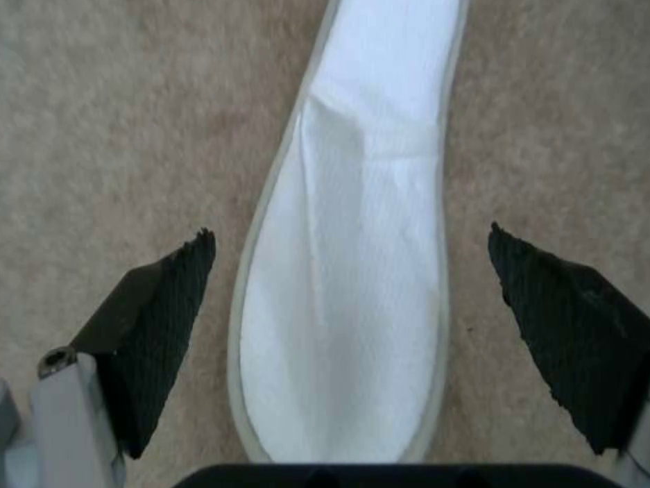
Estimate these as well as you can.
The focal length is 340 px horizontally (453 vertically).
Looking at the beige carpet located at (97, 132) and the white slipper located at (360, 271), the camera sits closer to the white slipper.
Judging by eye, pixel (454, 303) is 19 cm from the camera.
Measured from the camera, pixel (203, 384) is 18 cm away.
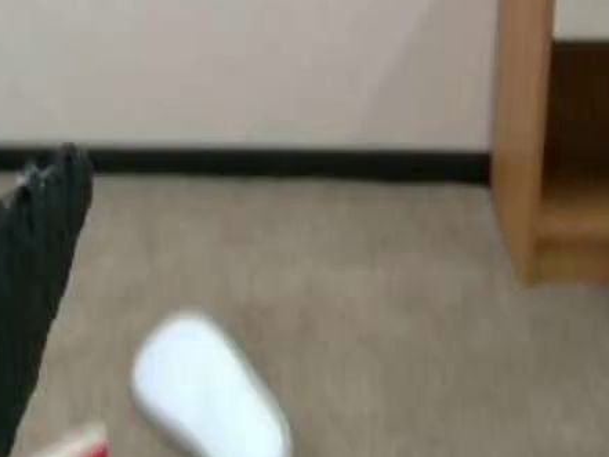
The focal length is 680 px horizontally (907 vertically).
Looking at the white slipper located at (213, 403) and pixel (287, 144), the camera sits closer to the white slipper located at (213, 403).
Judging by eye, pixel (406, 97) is 125 cm from the camera.
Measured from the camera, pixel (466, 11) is 119 cm away.
